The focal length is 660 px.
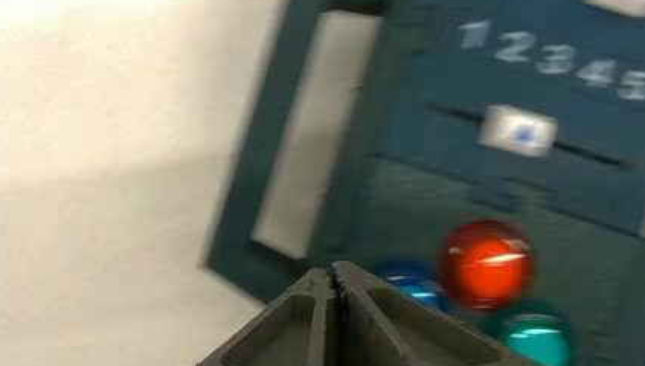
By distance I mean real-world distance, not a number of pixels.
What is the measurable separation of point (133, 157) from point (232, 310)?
0.089 m

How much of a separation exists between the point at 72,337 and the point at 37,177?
8.2cm

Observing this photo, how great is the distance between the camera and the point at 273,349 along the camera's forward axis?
0.096 m

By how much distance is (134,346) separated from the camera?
32.6cm

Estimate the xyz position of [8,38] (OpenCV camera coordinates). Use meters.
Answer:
(-0.154, -0.071, 0.314)

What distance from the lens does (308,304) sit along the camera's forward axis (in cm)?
11.3

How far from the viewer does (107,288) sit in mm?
323

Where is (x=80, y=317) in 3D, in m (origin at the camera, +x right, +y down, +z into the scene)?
(-0.121, 0.068, 0.324)

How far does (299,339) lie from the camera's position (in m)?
0.101

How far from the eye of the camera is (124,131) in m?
0.318

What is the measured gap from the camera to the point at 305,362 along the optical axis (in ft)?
0.304

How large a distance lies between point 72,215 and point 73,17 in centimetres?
9.7

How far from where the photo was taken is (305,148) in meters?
0.316

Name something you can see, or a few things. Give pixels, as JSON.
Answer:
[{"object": "red button", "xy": [485, 261]}, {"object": "dark end handle", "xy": [290, 122]}]
